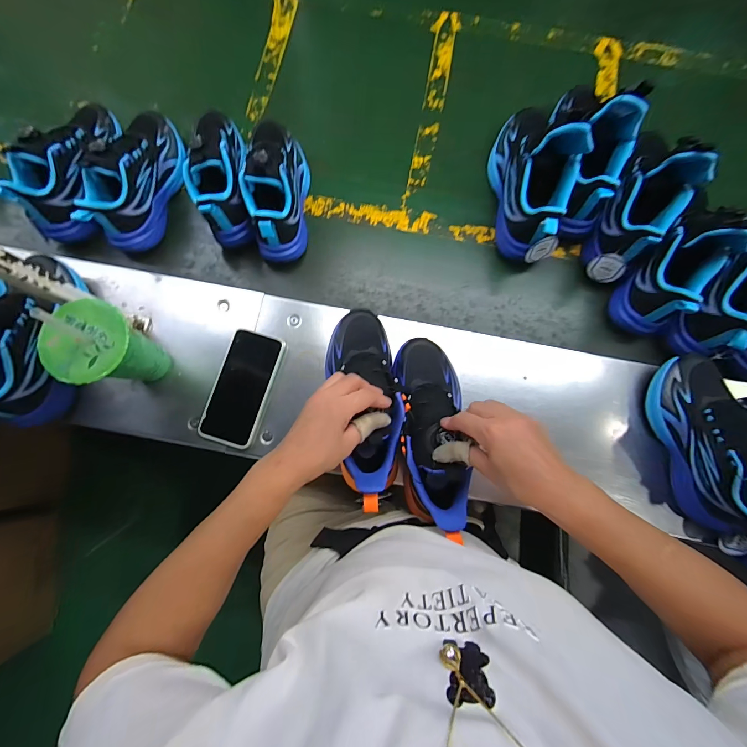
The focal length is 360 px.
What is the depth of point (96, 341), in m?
0.40
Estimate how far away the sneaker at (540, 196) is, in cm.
52.5
